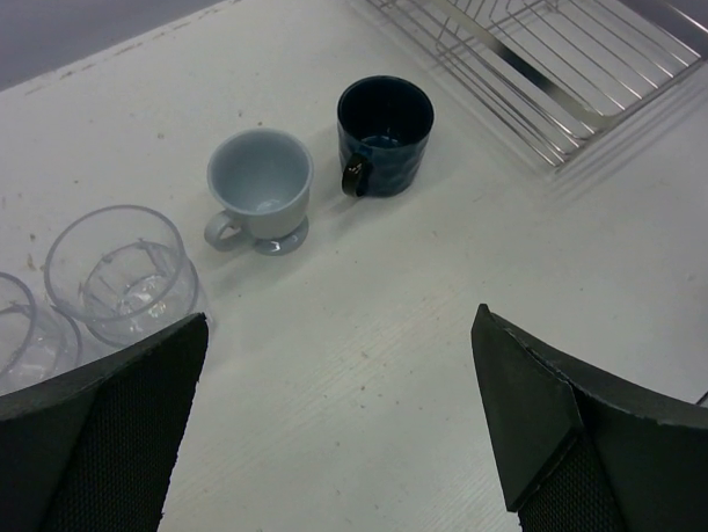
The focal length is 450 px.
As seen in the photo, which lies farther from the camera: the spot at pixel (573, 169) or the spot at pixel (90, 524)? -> The spot at pixel (573, 169).
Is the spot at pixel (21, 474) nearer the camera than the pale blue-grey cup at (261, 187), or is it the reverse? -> The spot at pixel (21, 474).
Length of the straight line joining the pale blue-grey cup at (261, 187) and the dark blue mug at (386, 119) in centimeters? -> Around 15.2 cm.
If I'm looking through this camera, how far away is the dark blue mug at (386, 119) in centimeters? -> Around 47.2 cm.
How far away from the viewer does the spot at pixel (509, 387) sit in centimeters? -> Around 11.5 cm.
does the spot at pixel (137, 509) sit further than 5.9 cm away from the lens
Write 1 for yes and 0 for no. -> 1
